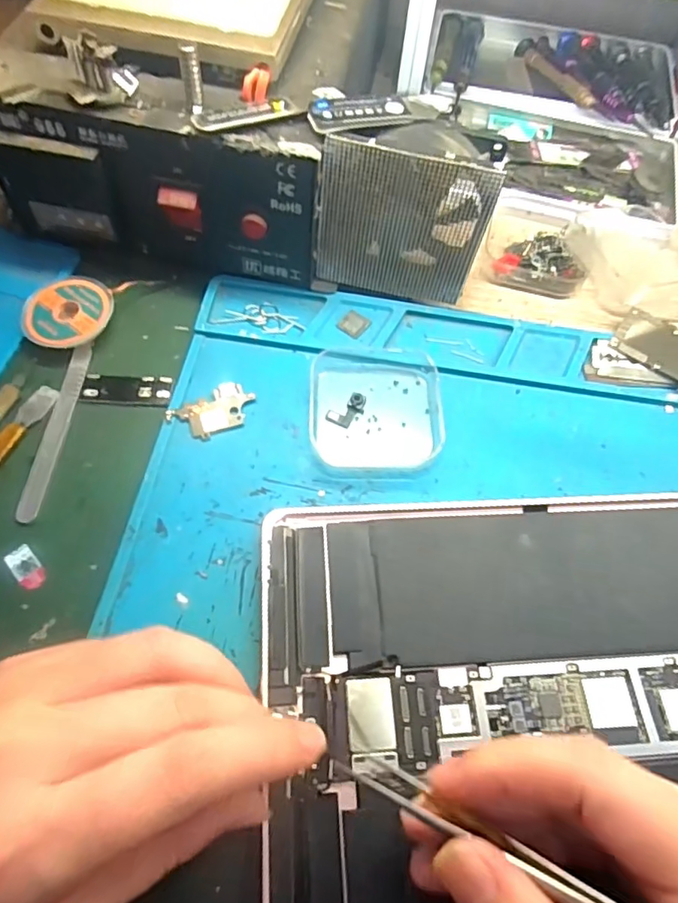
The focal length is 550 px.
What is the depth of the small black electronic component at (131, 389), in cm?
27.5
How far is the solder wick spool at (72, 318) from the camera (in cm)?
28.6
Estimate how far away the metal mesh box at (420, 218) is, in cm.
27.6
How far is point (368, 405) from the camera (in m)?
0.261
